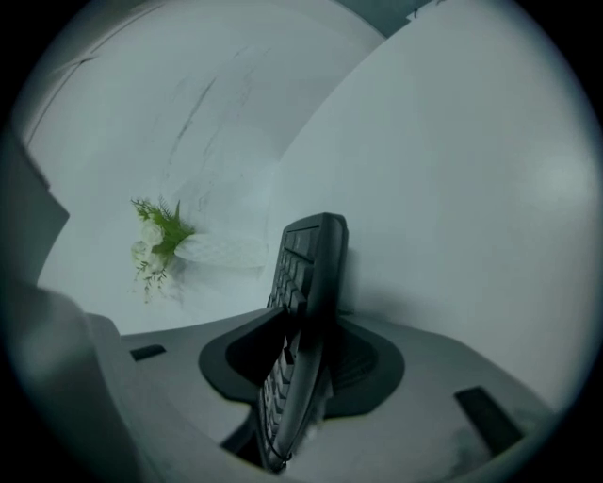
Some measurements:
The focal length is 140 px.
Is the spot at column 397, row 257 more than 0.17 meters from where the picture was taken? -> no
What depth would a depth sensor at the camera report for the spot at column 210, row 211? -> 0.33 meters
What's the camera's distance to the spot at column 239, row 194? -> 0.36 meters
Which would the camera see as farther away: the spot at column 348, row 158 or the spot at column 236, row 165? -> the spot at column 236, row 165
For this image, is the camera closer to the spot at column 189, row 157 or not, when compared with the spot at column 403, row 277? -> no
